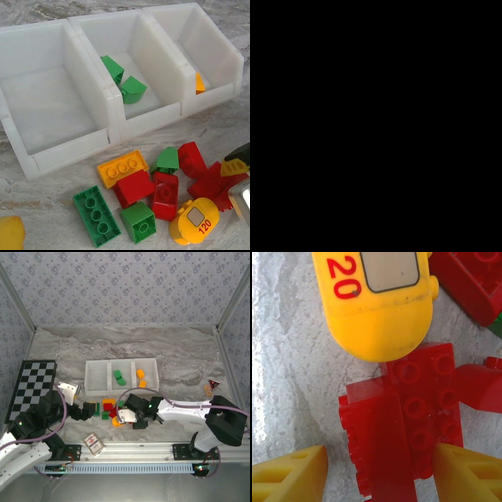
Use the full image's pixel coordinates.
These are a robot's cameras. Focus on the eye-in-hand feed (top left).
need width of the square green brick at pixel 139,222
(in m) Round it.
0.04 meters.
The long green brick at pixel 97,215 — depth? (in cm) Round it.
27 centimeters.
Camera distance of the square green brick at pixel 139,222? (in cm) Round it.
26 centimeters.
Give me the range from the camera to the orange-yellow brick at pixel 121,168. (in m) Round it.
0.31 meters.
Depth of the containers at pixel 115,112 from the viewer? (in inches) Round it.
11 inches.
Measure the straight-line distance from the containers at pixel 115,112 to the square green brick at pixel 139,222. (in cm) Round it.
13 centimeters.
